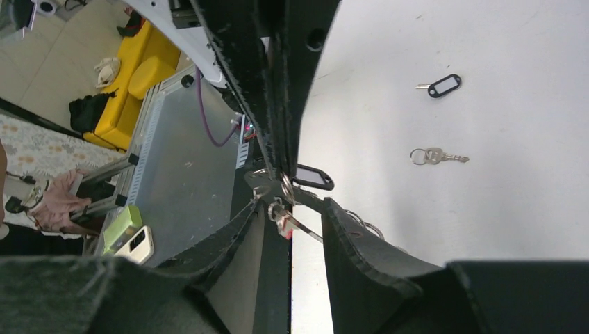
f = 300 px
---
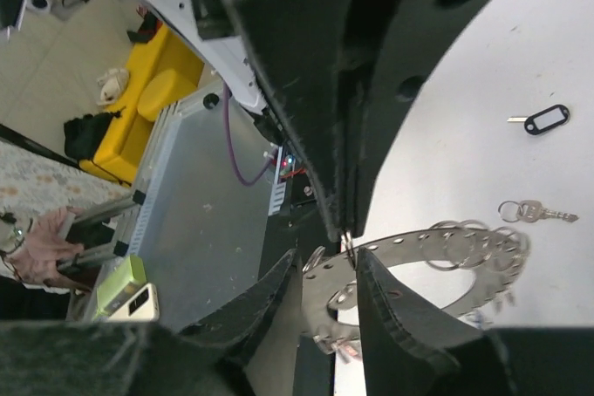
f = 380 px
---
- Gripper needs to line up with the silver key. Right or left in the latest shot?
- Right
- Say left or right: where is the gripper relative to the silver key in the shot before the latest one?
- Left
